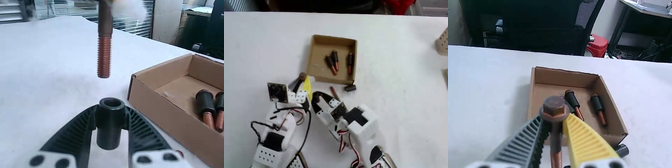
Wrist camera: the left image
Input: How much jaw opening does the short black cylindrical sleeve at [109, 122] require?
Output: 2.1 cm
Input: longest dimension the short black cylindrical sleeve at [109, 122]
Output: 3.9 cm
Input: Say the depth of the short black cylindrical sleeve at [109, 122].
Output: 11.4 cm
